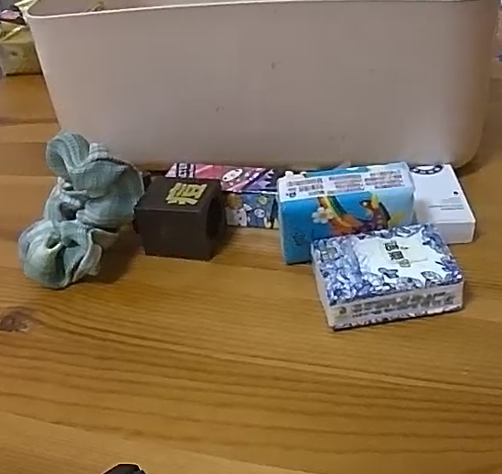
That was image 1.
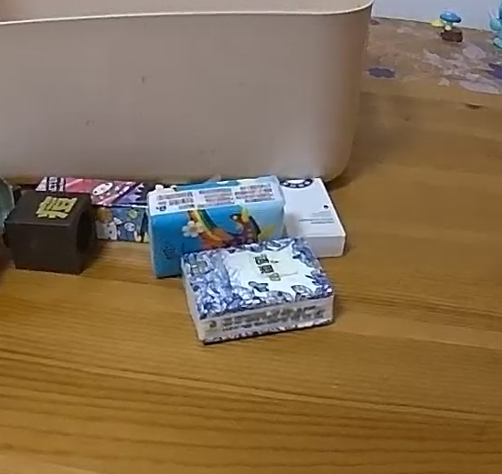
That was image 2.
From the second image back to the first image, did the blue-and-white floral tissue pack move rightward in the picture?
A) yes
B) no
A)
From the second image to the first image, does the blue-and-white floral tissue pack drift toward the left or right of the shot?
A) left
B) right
B)
